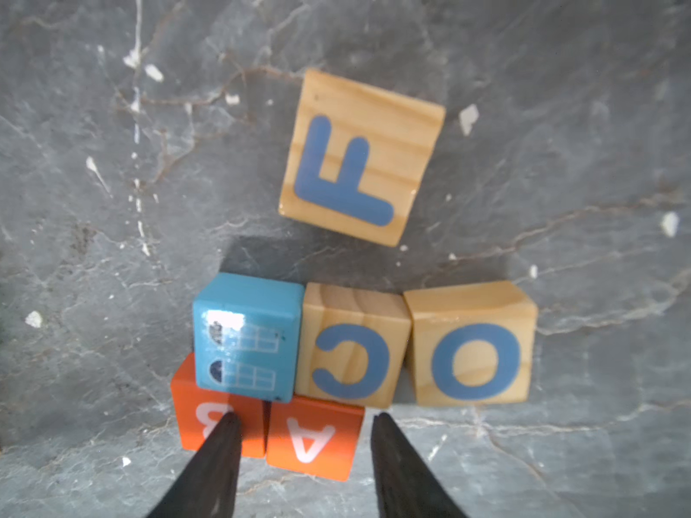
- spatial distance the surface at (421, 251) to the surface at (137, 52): 0.090 metres
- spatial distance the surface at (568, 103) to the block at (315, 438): 0.110 metres
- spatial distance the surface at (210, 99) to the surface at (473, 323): 0.087 metres
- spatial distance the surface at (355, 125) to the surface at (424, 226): 0.035 metres
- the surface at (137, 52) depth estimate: 0.068 metres
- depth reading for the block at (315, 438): 0.094 metres
